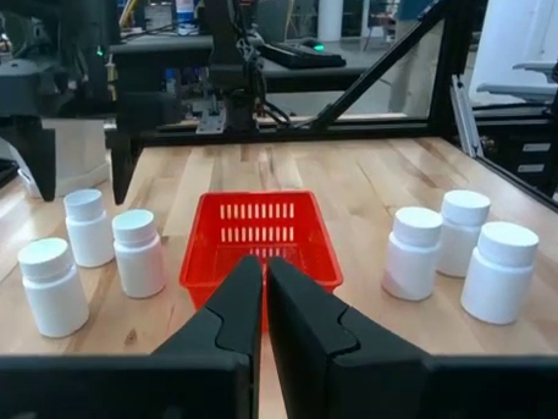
**Question:** Current distance from fingertips to the red basket at x=266, y=225, in centimetres?
**Answer:** 25.1

**Question:** L/R offset to the white bottle cap at x=508, y=243 from the tips, in centimetres? Count right as positive.
**Answer:** +15.9

**Question:** The white bottle cap at x=508, y=243 is how far from the camera, in centimetres?
**Answer:** 23.7

